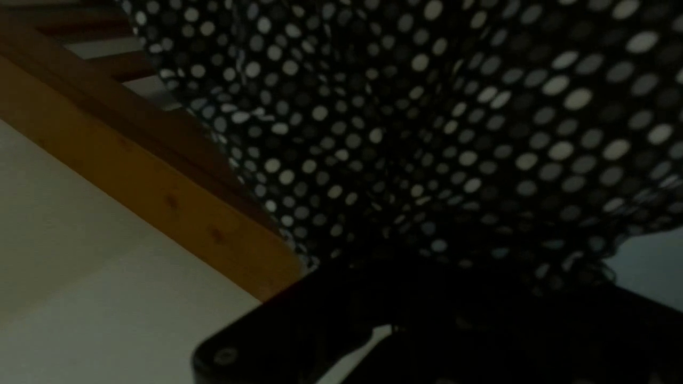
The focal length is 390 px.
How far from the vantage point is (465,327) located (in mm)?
89

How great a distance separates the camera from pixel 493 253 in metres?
0.100

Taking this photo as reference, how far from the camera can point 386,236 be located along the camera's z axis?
4.79 inches

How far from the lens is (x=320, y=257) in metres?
0.124
